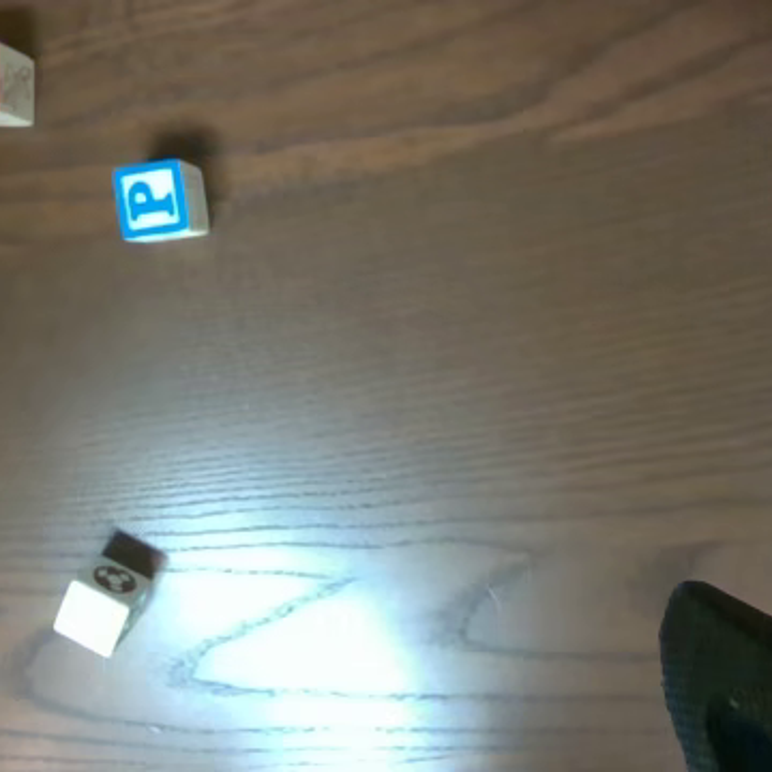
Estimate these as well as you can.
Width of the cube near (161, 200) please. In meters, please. about 0.037 m
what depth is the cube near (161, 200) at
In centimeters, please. about 28.6 cm
